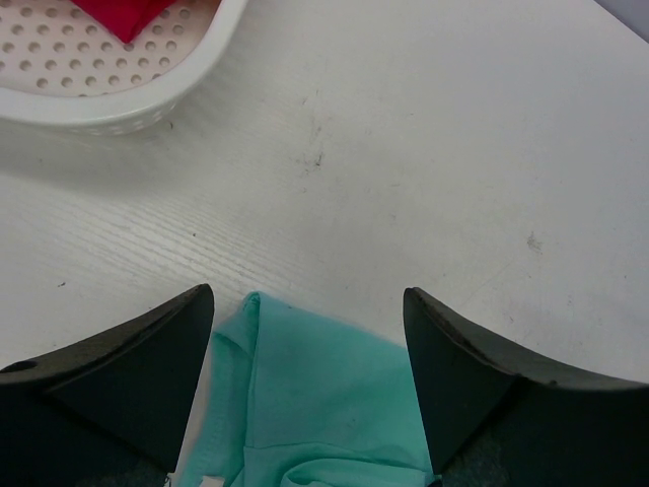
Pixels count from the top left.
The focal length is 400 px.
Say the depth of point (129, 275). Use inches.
9.0 in
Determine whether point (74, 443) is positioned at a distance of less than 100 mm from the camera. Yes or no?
yes
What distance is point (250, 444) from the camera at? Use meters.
0.236 m
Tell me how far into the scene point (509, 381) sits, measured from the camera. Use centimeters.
6.6 cm
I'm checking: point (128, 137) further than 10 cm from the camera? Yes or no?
yes
